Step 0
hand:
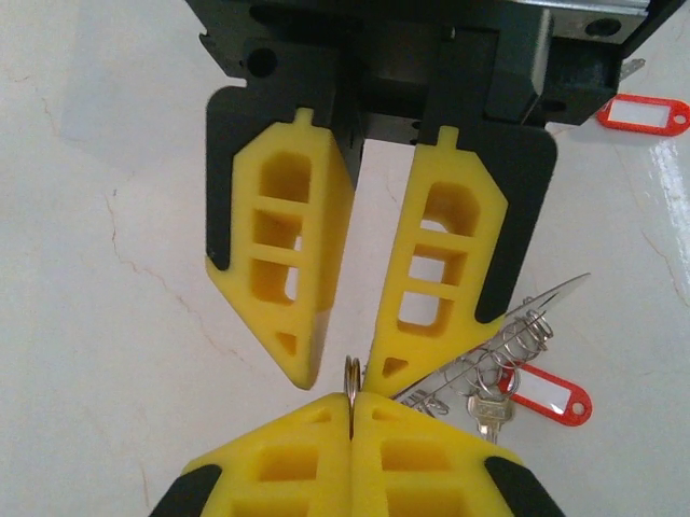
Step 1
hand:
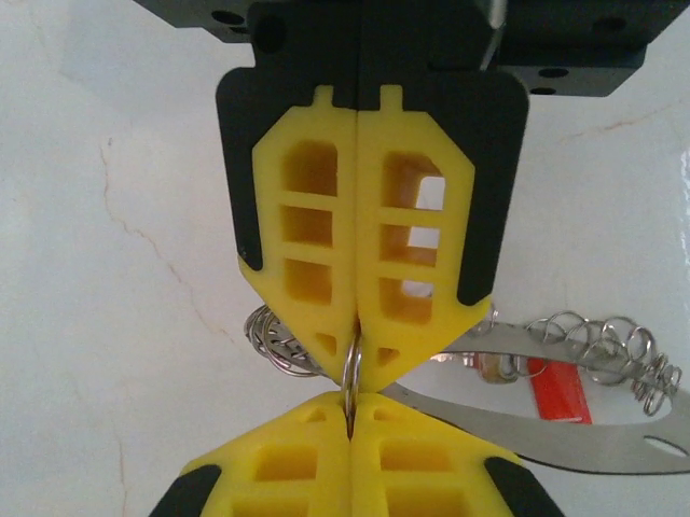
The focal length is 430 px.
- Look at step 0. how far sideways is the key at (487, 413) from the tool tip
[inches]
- right by 3.1 in
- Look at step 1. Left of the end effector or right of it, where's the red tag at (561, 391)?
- right
